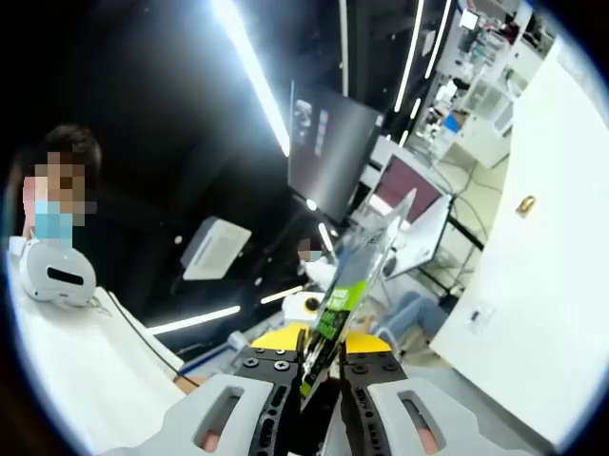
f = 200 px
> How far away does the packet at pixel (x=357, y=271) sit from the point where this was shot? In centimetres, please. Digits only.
10.4
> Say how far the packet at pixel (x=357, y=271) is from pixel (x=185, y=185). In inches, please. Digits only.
92.3
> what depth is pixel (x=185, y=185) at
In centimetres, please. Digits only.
182.1
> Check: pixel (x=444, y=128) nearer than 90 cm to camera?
No
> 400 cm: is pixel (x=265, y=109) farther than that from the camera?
No
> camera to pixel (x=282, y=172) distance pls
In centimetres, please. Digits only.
301.0
